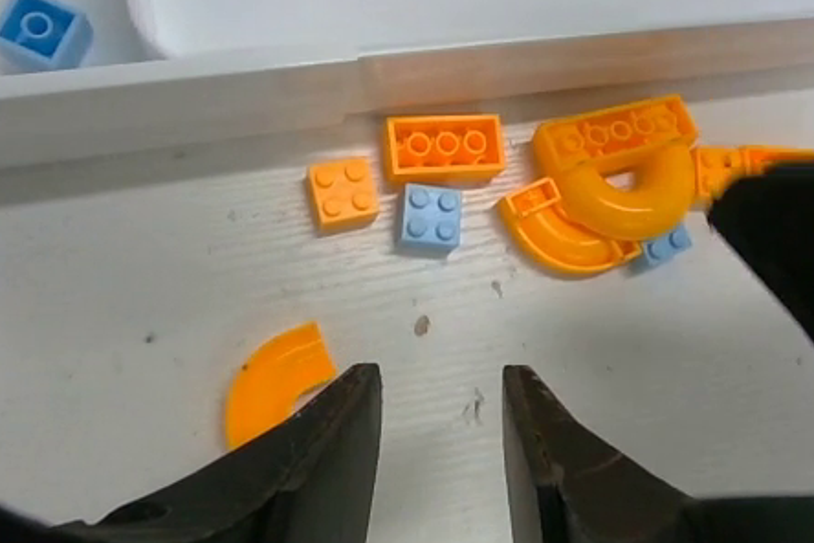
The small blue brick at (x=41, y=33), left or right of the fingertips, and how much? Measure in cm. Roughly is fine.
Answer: left: 10 centimetres
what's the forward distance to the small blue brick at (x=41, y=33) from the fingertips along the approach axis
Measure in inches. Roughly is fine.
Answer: 3 inches
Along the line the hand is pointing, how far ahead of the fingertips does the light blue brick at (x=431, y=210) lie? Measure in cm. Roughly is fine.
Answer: 6 centimetres
